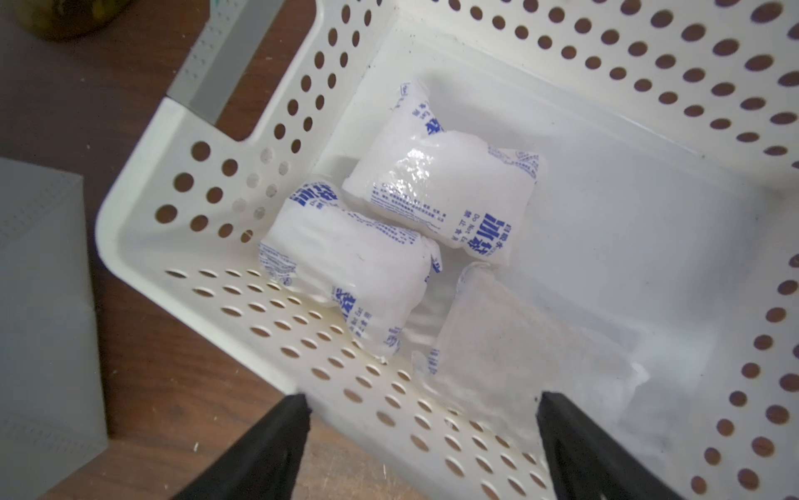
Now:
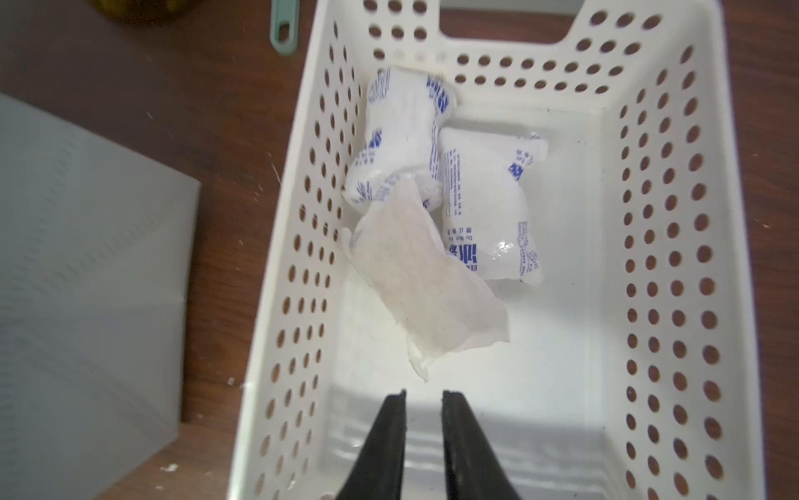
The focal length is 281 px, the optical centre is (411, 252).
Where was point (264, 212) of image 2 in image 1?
hidden
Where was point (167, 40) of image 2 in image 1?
[101, 55]
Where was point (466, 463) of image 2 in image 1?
on the gripper
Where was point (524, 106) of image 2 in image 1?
[516, 97]
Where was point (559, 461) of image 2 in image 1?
out of view
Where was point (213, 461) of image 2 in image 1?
out of view
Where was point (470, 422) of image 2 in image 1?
on the gripper
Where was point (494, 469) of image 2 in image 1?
on the gripper
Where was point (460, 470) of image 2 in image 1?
on the gripper
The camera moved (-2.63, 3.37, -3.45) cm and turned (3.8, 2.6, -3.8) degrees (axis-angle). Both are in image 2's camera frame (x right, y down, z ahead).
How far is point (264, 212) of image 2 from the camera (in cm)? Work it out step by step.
Match in image 1: hidden, so can't triangulate
Depth ≈ 22.8 cm
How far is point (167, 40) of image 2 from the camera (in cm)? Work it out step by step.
Match in image 1: (101, 55)
Lens distortion: small, but non-square pixels can throw off triangulation
Depth ≈ 26.5 cm
